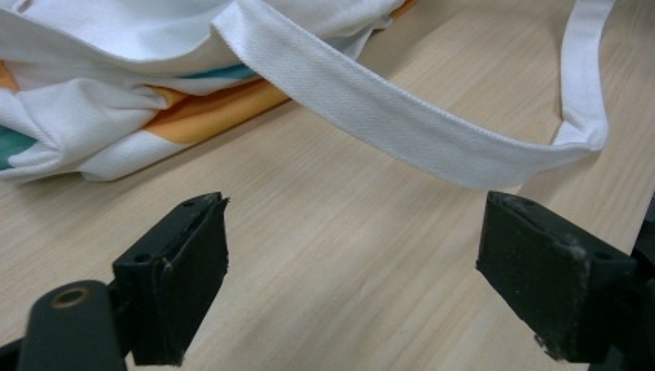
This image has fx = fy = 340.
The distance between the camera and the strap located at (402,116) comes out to 4.8 in.
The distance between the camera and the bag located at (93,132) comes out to 5.5 in.
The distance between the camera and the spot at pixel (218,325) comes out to 4.9 in.
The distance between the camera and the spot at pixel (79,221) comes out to 5.7 in.
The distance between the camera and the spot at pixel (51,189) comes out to 6.0 in.
